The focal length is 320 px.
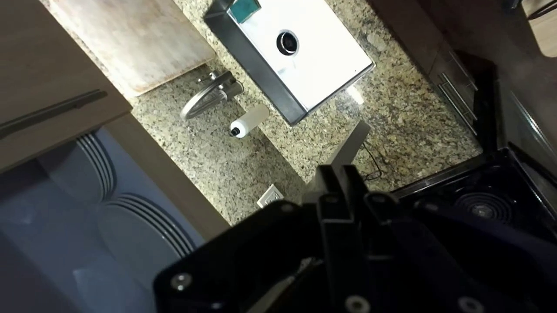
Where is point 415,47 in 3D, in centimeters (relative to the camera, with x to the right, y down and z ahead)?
(41.3, -33.8, 98.0)

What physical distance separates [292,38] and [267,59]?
143mm

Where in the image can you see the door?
(350, 143)

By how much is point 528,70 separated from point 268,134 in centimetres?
125.1

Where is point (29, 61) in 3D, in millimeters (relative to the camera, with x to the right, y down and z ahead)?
(-439, -167, 558)

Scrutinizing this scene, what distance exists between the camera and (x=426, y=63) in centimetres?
97.7

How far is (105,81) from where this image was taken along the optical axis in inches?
25.08

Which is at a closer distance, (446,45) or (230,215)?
(230,215)

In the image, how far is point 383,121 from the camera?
1029mm

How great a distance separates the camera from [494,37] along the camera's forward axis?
57.97 inches

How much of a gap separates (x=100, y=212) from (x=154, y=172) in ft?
0.592

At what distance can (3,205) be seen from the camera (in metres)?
0.667

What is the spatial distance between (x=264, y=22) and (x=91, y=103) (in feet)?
2.661

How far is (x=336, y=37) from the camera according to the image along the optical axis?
1.117 m

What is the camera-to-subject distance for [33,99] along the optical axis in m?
0.536

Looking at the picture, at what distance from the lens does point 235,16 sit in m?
1.244

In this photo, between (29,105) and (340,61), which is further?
(340,61)

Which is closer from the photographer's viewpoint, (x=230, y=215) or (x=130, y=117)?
(x=130, y=117)
